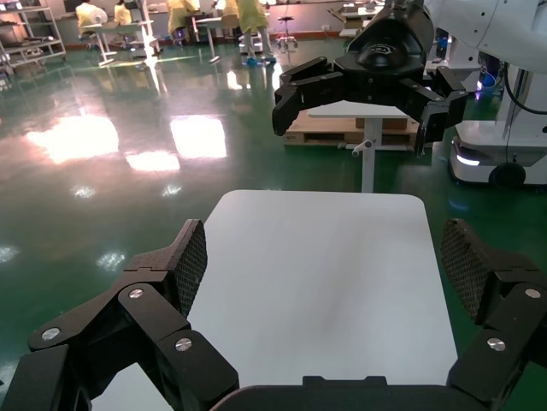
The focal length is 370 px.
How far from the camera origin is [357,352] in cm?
61.7

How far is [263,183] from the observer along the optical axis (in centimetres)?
259.3

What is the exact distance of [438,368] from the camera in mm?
590

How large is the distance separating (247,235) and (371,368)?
0.406m

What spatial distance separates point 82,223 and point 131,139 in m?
1.151

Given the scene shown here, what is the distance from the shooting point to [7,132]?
3.436m

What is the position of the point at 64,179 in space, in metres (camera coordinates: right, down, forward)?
(-1.481, -0.185, 2.718)

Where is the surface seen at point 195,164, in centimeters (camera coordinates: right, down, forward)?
(-58.2, -30.5, 283.4)

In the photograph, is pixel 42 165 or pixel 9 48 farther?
pixel 9 48

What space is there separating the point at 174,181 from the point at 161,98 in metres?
1.768

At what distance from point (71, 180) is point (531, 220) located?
114.25 inches

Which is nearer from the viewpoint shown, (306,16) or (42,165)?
(42,165)

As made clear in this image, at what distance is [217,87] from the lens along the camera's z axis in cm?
430.4

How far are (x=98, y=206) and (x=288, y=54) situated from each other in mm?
3632

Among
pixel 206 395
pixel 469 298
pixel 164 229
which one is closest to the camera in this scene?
pixel 206 395

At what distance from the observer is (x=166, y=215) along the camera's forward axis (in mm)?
2318

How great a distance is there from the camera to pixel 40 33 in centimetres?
565.7

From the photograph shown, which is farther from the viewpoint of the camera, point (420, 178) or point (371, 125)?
point (420, 178)

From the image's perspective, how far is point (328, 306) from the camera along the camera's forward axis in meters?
0.701

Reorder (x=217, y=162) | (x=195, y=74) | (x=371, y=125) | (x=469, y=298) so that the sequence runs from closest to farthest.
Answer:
(x=469, y=298) < (x=371, y=125) < (x=217, y=162) < (x=195, y=74)

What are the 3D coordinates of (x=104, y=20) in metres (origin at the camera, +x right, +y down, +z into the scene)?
(-2.396, -2.639, 5.430)

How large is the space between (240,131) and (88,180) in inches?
50.59

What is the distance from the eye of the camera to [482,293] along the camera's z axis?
118mm
